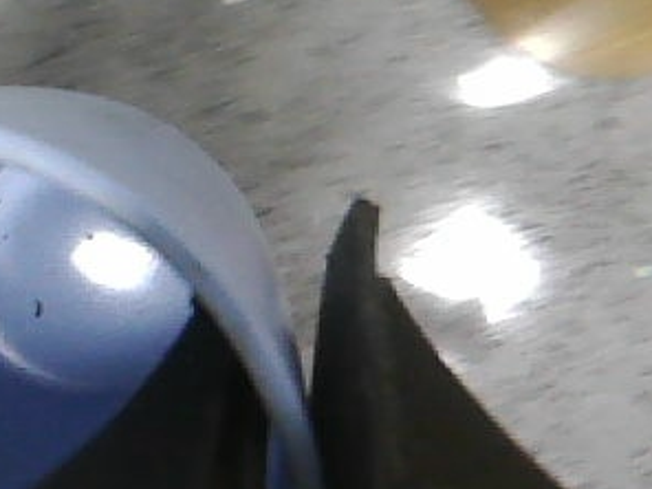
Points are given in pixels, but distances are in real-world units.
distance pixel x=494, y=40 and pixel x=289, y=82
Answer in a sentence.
As the crow flies, pixel x=494, y=40 to pixel x=289, y=82 is 47 millimeters.
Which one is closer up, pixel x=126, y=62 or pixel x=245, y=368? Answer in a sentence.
Comparing how far pixel x=126, y=62 and pixel x=245, y=368 are from the camera, the nearer is pixel x=245, y=368.
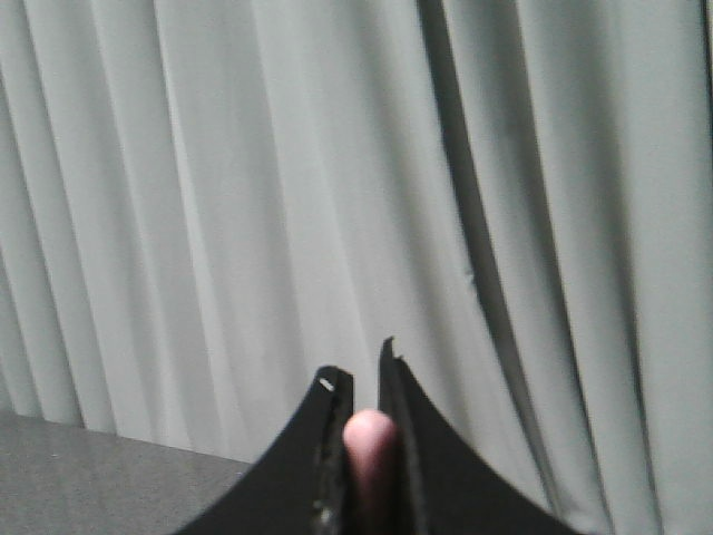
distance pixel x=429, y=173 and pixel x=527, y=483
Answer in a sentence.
As the crow flies, pixel x=429, y=173 to pixel x=527, y=483 is 382 millimeters.
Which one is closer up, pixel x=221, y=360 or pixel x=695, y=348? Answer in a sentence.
Comparing how far pixel x=221, y=360 and pixel x=695, y=348 are from the camera, the nearer is pixel x=695, y=348.
